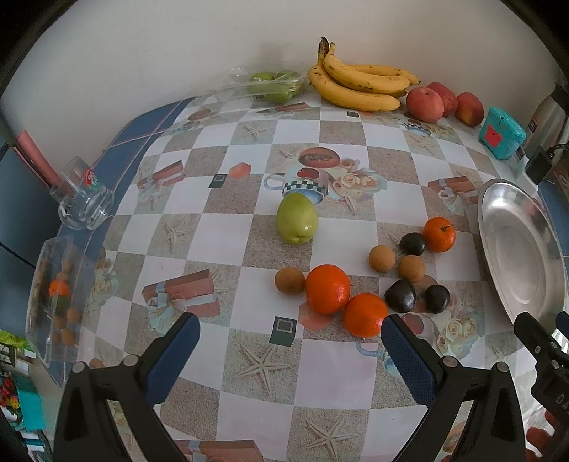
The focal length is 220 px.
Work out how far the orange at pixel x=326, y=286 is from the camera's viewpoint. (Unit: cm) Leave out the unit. 16.0
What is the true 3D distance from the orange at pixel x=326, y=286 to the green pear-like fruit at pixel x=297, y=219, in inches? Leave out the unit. 2.6
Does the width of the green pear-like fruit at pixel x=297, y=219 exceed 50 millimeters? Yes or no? No
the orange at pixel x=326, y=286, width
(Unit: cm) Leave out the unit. 3.4
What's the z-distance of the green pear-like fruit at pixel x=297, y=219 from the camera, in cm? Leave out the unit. 19.0
